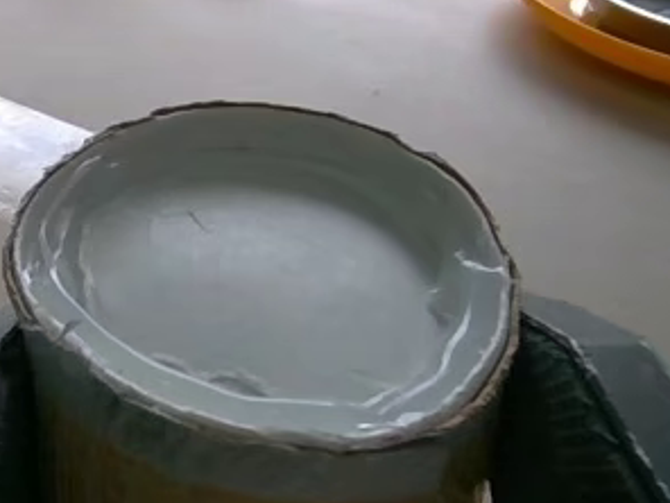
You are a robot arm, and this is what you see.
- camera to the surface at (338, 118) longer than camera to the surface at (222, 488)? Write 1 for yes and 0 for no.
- 1
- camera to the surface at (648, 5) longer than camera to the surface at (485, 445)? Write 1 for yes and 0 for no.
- 1
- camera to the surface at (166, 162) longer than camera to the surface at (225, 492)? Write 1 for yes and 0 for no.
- 1
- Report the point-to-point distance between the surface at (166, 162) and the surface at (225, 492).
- 4.4 cm
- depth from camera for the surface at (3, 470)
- 7.4 cm
